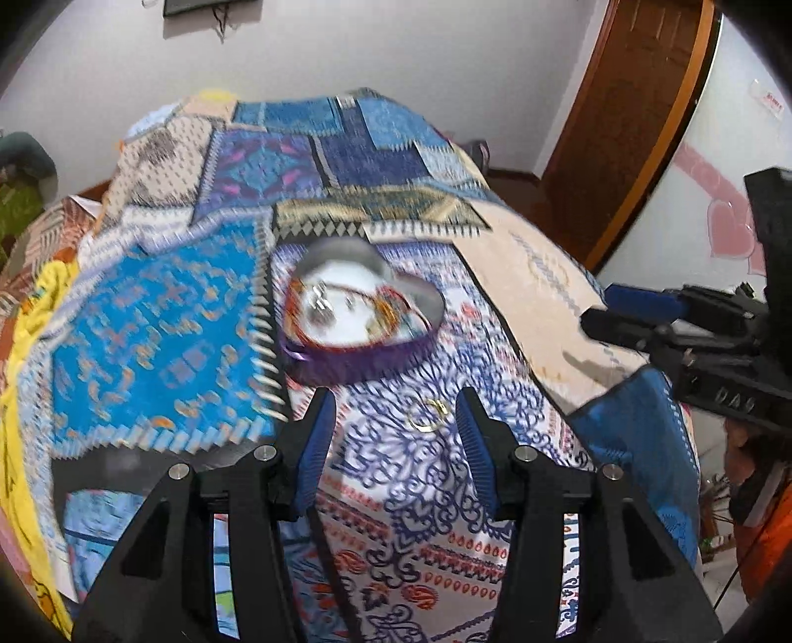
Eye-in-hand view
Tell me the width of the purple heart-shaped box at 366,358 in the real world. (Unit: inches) 3.8 inches.
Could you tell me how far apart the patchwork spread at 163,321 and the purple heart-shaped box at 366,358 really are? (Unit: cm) 15.4 centimetres.
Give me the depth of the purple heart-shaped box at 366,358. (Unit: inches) 6.2 inches.
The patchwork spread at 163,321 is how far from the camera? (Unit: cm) 17.2 centimetres.
